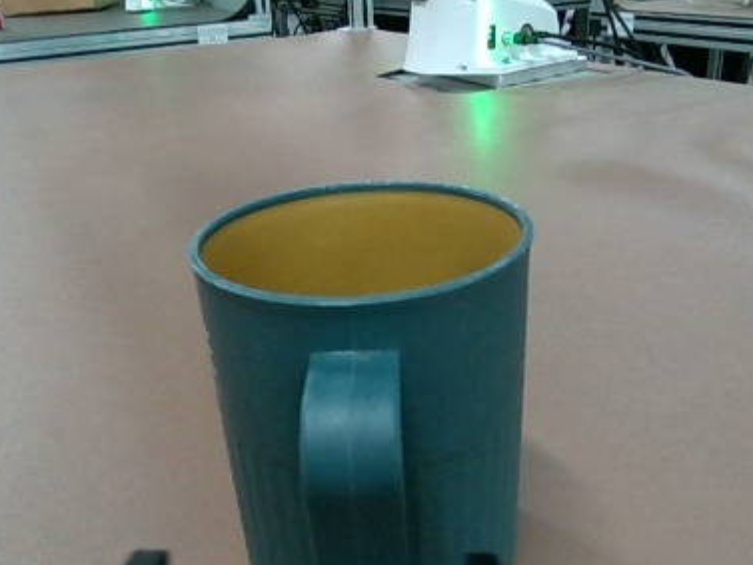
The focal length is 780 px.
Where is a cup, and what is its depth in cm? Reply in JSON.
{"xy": [368, 404], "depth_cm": 14.2}
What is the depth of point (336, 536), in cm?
14.3
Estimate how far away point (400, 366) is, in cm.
15.5
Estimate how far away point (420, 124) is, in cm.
74.2
